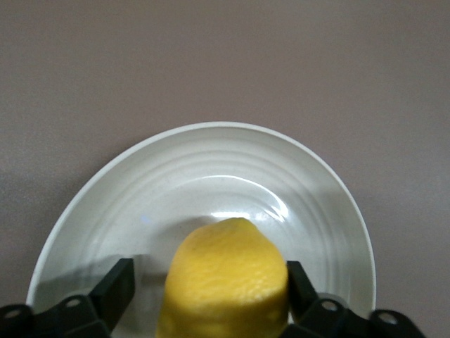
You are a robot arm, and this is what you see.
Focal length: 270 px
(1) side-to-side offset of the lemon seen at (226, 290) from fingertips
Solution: To line the gripper up with the lemon seen at (226, 290), it needs to move 1.0 centimeters to the right.
